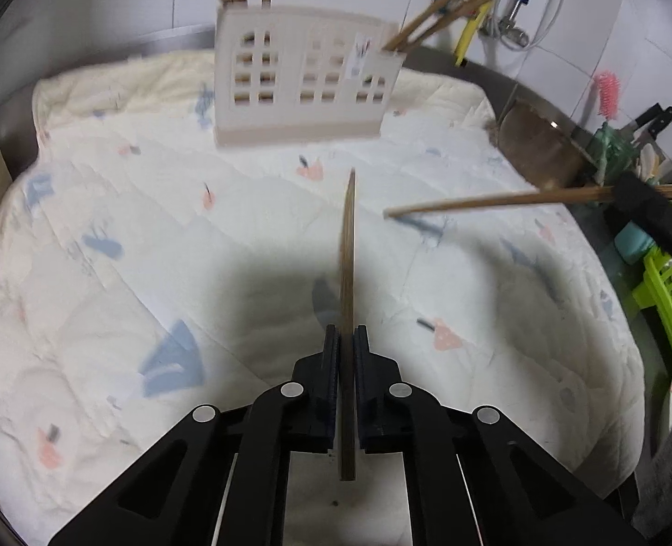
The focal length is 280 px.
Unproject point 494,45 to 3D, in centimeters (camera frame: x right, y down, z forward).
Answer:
(30.3, -43.7, 35.1)

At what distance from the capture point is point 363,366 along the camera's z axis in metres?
0.096

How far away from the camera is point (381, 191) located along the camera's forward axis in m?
0.245

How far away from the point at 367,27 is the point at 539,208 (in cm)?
30.4

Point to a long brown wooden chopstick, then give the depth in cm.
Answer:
[348, 259], 18.9 cm

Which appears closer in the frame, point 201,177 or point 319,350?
point 319,350

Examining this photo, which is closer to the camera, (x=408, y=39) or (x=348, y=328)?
(x=348, y=328)

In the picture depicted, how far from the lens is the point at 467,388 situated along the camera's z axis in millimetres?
151

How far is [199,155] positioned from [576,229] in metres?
0.489

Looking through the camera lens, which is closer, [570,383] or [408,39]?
[570,383]

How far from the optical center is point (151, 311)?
14.5 cm

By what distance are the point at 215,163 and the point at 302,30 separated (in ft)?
0.468

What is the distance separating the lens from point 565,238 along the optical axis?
0.274 metres

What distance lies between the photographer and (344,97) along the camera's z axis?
0.248 m

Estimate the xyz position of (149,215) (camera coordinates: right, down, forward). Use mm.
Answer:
(-145, -43, 184)

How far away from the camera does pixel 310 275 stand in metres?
0.180

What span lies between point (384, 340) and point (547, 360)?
0.456 feet

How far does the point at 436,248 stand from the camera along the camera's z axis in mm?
215
